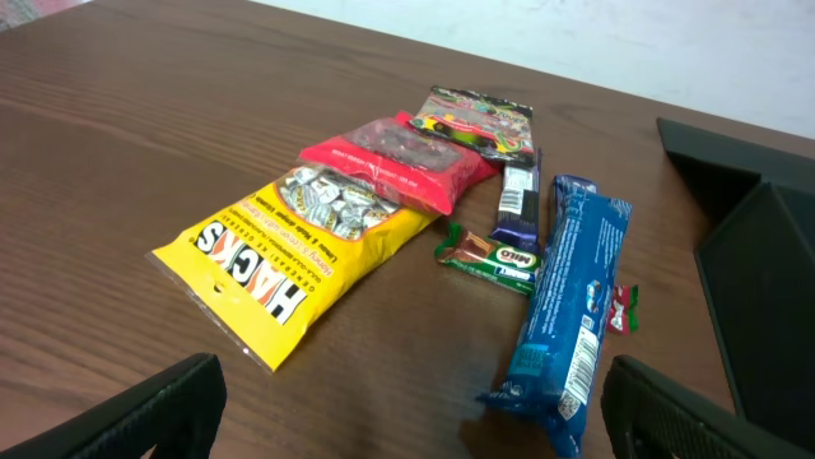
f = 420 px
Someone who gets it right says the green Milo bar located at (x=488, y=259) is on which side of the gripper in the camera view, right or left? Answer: right
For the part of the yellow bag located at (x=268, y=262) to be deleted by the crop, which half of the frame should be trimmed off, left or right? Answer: left
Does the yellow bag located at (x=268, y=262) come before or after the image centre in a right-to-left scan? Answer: after
